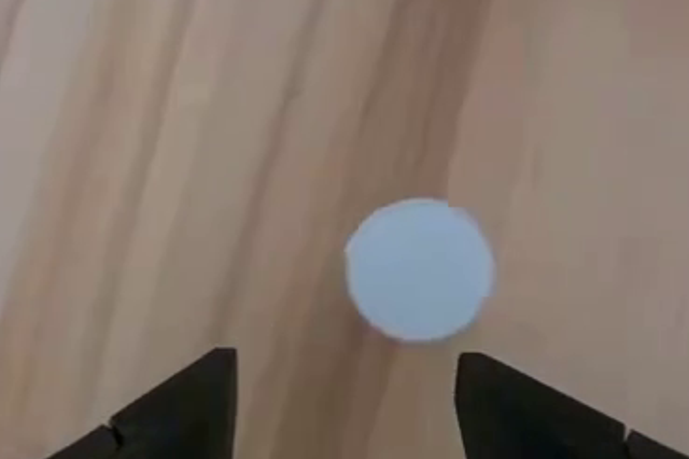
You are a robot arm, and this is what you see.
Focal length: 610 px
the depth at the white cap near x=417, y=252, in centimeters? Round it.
11 centimeters from the camera.
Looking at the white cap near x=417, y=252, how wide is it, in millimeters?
About 26 millimeters, judging by the image.
